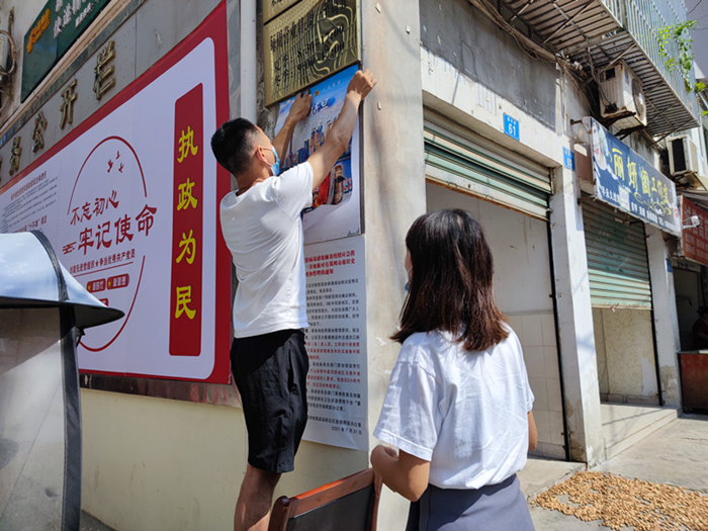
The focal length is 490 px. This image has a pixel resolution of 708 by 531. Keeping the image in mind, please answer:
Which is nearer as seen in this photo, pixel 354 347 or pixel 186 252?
pixel 354 347

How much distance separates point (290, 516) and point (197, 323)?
1873 millimetres

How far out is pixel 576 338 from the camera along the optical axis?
4.59m

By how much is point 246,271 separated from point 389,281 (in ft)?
2.35

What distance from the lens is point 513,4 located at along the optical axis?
4.43 m

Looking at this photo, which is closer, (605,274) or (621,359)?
(605,274)

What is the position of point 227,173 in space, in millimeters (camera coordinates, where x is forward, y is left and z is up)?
(2896, 757, 549)

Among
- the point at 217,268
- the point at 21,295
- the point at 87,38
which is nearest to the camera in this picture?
the point at 21,295

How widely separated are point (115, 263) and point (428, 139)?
2.64 metres

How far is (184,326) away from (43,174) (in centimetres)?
351

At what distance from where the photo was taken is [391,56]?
2643 millimetres

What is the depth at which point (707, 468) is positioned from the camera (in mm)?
4578

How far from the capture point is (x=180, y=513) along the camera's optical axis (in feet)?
10.2

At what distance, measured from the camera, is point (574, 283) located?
472 cm

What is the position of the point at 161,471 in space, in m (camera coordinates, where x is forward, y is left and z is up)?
(3.34, 1.33, -1.42)

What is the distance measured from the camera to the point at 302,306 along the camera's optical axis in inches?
82.9

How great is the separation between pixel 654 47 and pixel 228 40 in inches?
230

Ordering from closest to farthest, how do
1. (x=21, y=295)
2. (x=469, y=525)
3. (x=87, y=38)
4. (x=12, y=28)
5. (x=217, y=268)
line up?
1. (x=469, y=525)
2. (x=21, y=295)
3. (x=217, y=268)
4. (x=87, y=38)
5. (x=12, y=28)

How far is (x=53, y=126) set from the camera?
5.46m

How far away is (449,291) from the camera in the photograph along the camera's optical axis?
1319mm

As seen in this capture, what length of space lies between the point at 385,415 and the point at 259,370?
852mm

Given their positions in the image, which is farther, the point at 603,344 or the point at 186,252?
the point at 603,344

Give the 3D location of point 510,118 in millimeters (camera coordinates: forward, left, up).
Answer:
(4180, -1345, 1262)
